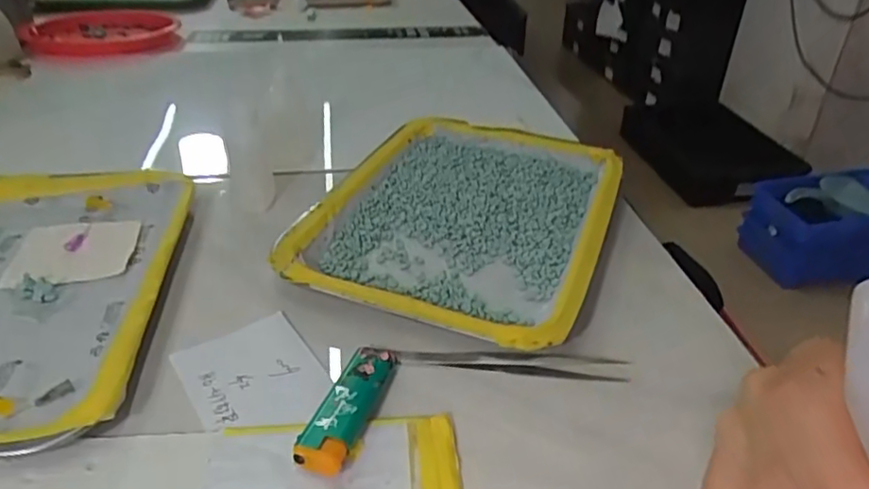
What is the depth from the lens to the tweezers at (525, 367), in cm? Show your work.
Opposite edges: (391, 353), (627, 370)
Real span across the view ≈ 12.7 cm
Span in pixels = √((627 − 391)² + (370 − 353)²) = 237 px
Focal length ≈ 640 px
Depth = focal length × real span ÷ span in pixels = 640 × 12.7 ÷ 237 = 34.3 cm
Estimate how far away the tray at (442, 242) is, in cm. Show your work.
Opposite edges: (282, 233), (575, 322)
Real span across the view ≈ 21.6 cm
Span in pixels = √((575 − 282)² + (322 − 233)²) = 306 px
Depth = focal length × real span ÷ span in pixels = 640 × 21.6 ÷ 306 = 45.2 cm
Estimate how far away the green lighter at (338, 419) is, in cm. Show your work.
Opposite edges: (384, 349), (310, 471)
Real span across the view ≈ 6.8 cm
Span in pixels = √((384 − 310)² + (471 − 349)²) = 143 px
Depth = focal length × real span ÷ span in pixels = 640 × 6.8 ÷ 143 = 30.4 cm
